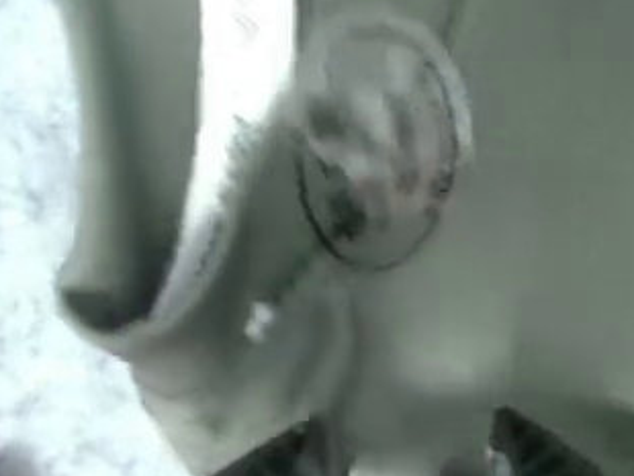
Measured from the camera, the spot at pixel column 620, row 21 is 12.0cm away.
The spot at pixel column 528, row 466 lies at a distance from the spot at pixel column 309, row 378 of about 3.6cm.
The 3D distance between the spot at pixel column 620, row 21 and the spot at pixel column 538, row 86 comes to 1.3cm.
Along the camera's viewing axis, the spot at pixel column 528, row 466 is 11.0cm out.
The z-distance from the camera to the spot at pixel column 538, row 86 is 12.2cm.
Looking through the camera, the spot at pixel column 203, row 430 is about 13.6cm away.
